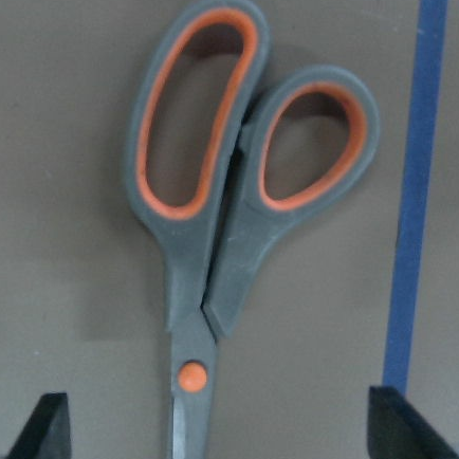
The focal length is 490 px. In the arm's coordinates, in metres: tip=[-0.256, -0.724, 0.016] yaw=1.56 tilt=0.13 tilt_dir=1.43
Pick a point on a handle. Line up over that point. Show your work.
Handle: at (182, 228)
Where the gripper would land: (210, 389)
Offset right in the image: about -0.009 m
Offset up in the image: about 0.057 m
Image right, in the arm's axes = (cos(yaw), sin(yaw)) = (cos(1.56), sin(1.56)) = (0.011, 1.000)
Image up, in the arm's axes = (-sin(yaw), cos(yaw)) = (-1.000, 0.011)
Move = offset right * image right + offset up * image up = -0.009 * (0.011, 1.000) + 0.057 * (-1.000, 0.011) = (-0.057, -0.008) m
Target = tip + move = (-0.256, -0.724) + (-0.057, -0.008) = (-0.313, -0.732) m
Distance to move = sqrt((-0.057)^2 + (-0.008)^2) = 0.058 m
Lined up before the move (within 0.02 m)? 0.058 >= 0.02, so no
